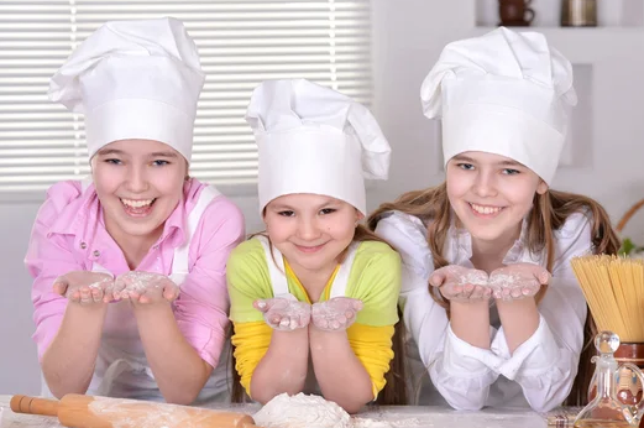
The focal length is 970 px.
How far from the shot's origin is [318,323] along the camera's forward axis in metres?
1.47

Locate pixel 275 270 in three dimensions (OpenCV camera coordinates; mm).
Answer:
(-81, 97, 1672)

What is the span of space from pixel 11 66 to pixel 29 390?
3.30ft

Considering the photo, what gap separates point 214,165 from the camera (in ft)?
10.1

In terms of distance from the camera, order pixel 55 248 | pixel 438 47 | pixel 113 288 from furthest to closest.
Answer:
pixel 438 47 > pixel 55 248 > pixel 113 288

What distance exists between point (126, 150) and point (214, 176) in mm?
1360

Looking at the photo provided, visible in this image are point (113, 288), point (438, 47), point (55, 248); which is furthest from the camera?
point (438, 47)

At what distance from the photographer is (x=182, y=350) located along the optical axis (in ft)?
5.29

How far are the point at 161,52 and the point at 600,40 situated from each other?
1.79 m

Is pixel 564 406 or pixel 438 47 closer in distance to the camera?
pixel 564 406

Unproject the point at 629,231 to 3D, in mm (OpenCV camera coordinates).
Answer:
(991, 58, 3121)

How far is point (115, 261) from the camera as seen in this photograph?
180 cm

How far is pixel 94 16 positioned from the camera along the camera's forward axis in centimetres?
300

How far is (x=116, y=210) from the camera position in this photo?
1737 mm

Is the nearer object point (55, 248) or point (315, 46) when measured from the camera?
point (55, 248)

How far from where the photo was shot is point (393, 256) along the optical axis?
1.65 m

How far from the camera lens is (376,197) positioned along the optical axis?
3059 mm

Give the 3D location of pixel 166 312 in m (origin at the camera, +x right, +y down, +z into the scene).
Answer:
(-0.25, 0.16, 1.58)

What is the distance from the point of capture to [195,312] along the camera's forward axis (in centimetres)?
171

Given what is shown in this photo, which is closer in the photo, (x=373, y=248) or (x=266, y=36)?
(x=373, y=248)

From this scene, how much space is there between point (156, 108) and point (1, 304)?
155 cm

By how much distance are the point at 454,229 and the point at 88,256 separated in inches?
26.9

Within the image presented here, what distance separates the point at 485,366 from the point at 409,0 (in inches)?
67.0
